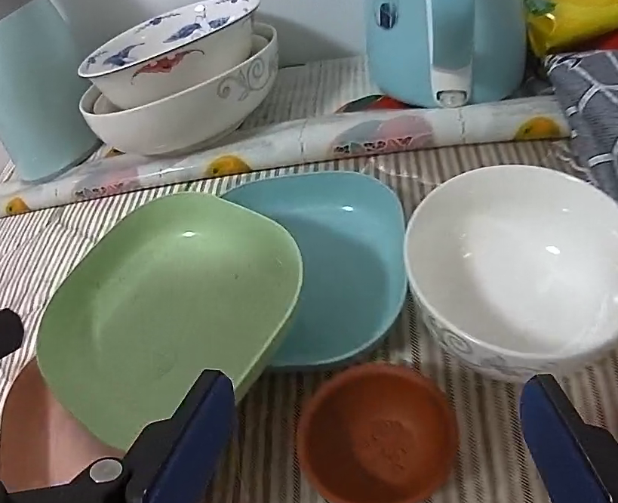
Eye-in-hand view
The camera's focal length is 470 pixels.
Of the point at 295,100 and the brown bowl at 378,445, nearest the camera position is the brown bowl at 378,445.
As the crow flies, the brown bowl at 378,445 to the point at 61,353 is 17.9 cm.
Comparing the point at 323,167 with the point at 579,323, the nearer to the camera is the point at 579,323.
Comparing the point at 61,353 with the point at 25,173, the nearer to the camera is the point at 61,353.
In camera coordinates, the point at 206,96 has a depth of 33.6 cm.
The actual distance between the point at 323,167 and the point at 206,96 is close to 10.7 cm.
